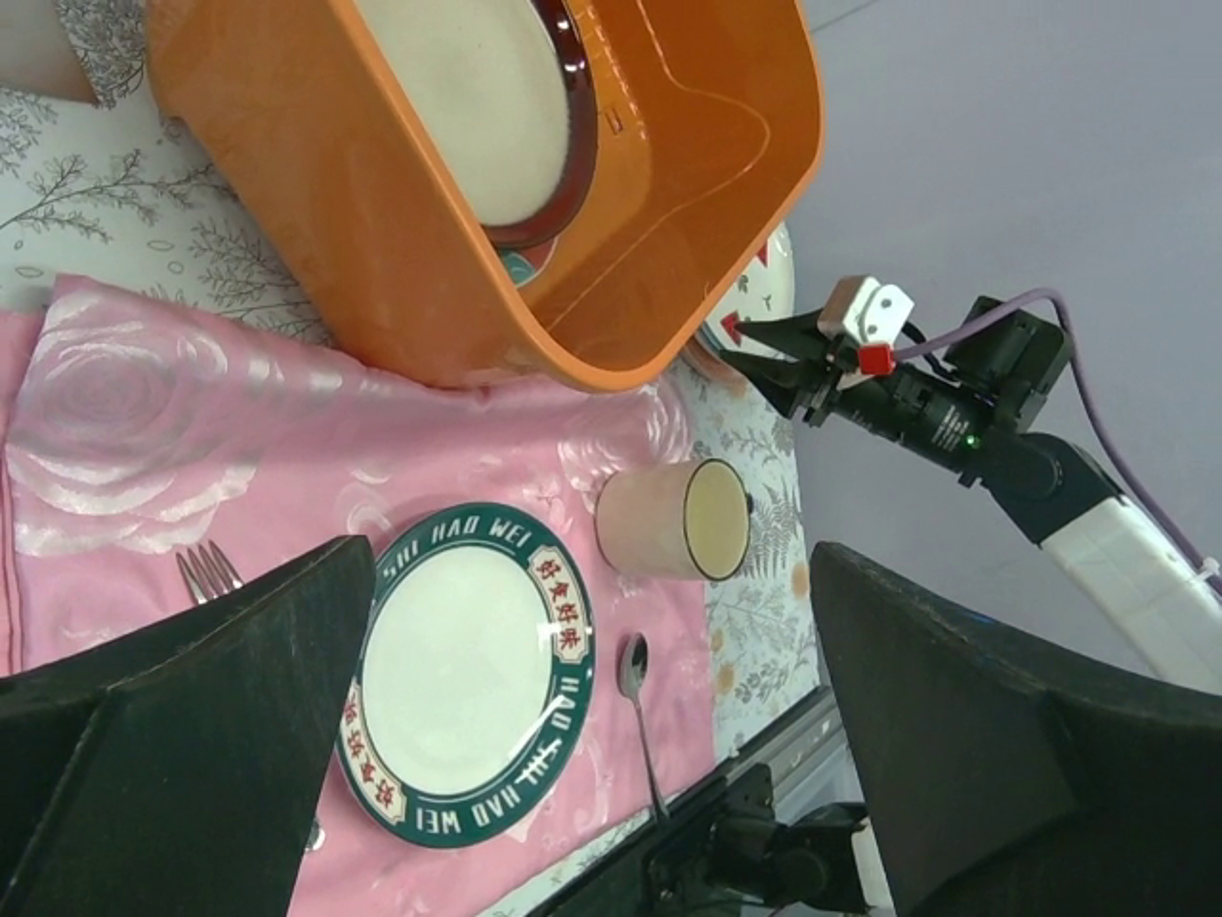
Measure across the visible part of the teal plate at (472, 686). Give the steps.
Physical size: about 19.8 cm
Edge pixels: (434, 846), (512, 509)
Size in the image = sqrt((512 - 434)^2 + (846 - 509)^2) = 346 px
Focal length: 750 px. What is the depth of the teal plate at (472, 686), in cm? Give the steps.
Depth = focal length * physical size / size in the image = 750 * 19.8 / 346 = 42.9 cm
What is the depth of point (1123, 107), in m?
0.645
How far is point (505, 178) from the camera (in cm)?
44.5
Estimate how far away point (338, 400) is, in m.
0.368
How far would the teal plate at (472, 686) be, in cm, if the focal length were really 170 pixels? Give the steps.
Depth = focal length * physical size / size in the image = 170 * 19.8 / 346 = 9.7 cm
